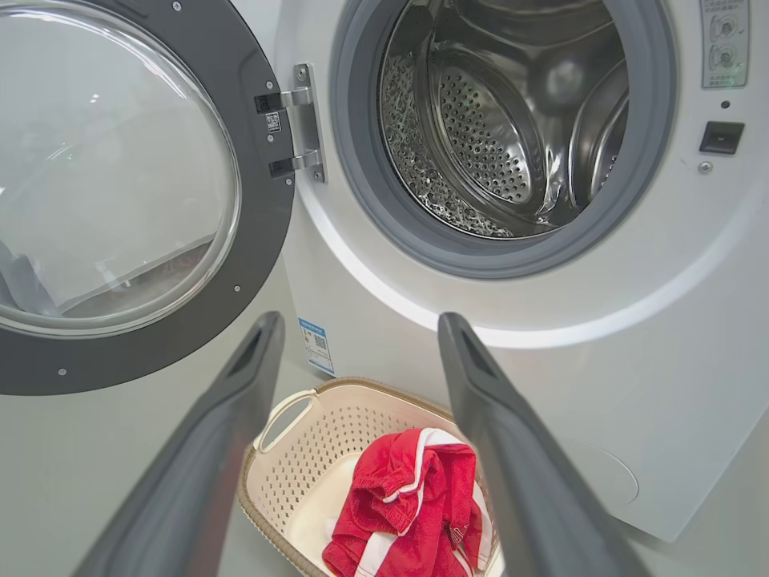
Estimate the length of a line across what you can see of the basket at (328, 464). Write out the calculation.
Actual span ~ 23.3 cm
Opposite edges: (262, 533), (399, 392)
Span in the image = sqrt((399 - 262)**2 + (533 - 392)**2) = 197 px
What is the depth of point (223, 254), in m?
0.403
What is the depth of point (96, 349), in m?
0.384
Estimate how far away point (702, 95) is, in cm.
25.6
